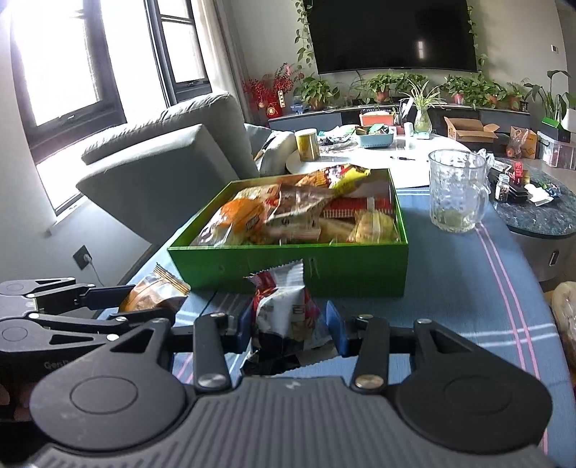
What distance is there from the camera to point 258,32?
2003 millimetres

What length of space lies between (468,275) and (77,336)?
347 millimetres

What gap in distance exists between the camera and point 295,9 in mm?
1805

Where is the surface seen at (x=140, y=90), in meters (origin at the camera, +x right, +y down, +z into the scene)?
(-1.030, -1.018, 1.412)

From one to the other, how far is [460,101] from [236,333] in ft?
8.838

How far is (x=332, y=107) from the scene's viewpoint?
2.250m

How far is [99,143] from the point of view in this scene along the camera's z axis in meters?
0.650

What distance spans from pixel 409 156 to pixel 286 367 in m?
0.952

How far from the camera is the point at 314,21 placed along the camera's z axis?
1.848 metres

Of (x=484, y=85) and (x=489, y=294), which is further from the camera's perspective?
(x=484, y=85)

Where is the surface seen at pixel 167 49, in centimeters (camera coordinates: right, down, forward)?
(-94.3, -143.9, 149.1)

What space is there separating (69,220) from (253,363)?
4.073 feet

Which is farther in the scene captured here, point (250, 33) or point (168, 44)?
point (250, 33)

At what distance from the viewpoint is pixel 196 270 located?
31.1cm

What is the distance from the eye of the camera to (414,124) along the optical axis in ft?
3.597

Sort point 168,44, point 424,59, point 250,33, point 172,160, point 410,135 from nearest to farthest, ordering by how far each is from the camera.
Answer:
1. point 172,160
2. point 410,135
3. point 168,44
4. point 424,59
5. point 250,33

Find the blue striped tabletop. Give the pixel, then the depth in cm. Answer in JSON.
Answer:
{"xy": [468, 306], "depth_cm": 22.2}

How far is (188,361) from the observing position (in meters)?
0.238

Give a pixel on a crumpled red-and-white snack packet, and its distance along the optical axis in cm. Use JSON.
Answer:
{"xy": [284, 306], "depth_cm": 11.3}
